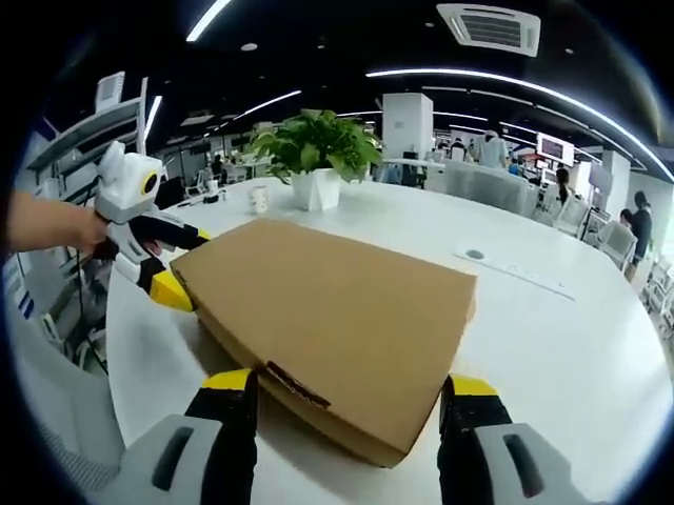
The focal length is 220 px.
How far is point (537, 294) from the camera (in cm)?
28.1
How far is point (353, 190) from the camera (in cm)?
89.4
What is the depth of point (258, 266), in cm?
17.7
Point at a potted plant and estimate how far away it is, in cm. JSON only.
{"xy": [319, 147], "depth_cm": 51.6}
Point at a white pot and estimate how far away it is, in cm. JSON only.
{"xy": [314, 188], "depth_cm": 59.3}
